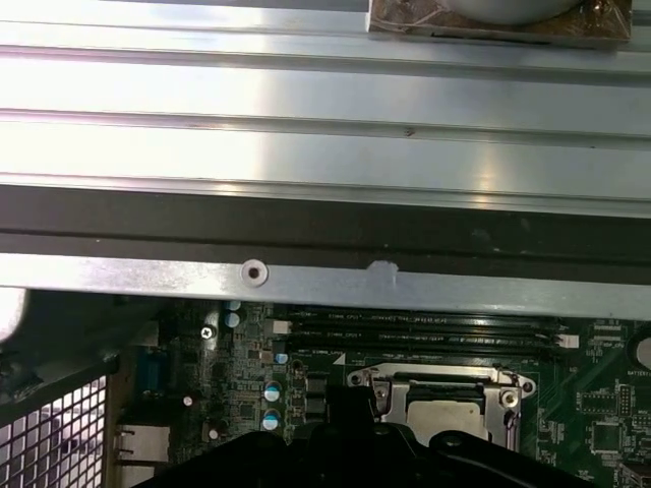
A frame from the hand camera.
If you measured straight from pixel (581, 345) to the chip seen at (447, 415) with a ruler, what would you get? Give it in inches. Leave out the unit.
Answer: 3.3
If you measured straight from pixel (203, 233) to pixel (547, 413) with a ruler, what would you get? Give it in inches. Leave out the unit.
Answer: 8.9
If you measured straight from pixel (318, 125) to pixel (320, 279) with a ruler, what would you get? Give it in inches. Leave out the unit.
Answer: 7.8
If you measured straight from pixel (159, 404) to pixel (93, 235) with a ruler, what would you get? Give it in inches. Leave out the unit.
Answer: 6.6
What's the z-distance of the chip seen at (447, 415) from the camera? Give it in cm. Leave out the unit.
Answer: 21.0
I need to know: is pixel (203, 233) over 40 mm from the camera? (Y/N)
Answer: Y
